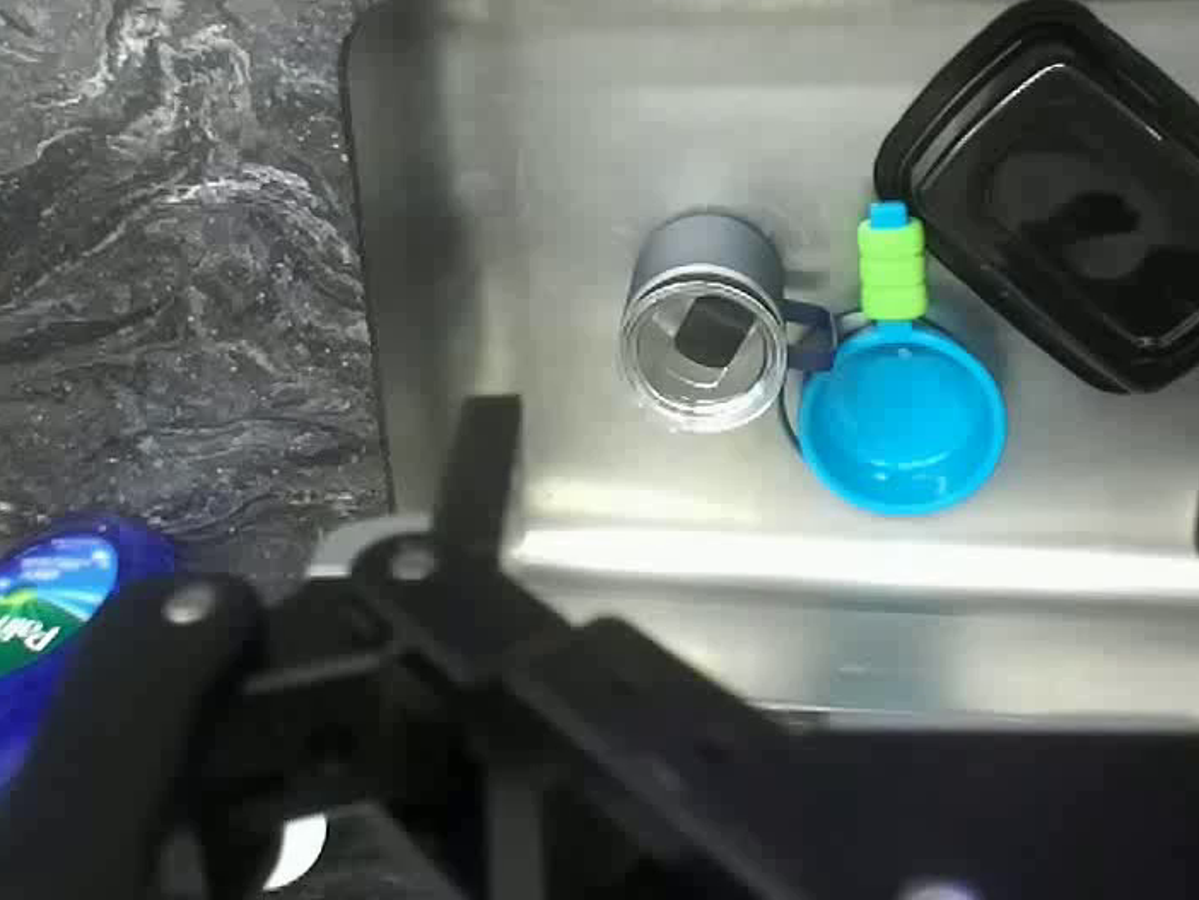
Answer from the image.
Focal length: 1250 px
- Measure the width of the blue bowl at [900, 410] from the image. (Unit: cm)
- 11.6 cm
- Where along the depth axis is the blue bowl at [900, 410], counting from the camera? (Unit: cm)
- 76.4 cm
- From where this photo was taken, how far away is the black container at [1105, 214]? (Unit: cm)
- 66.5 cm
